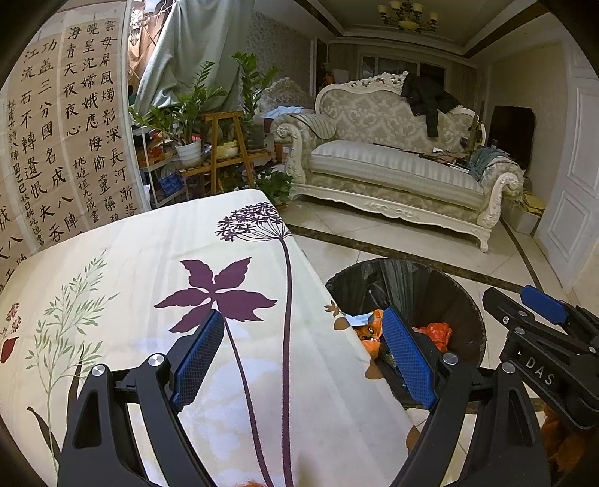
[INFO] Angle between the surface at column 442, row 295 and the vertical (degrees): 21°
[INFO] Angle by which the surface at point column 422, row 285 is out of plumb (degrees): 37°
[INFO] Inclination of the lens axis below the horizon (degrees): 36°
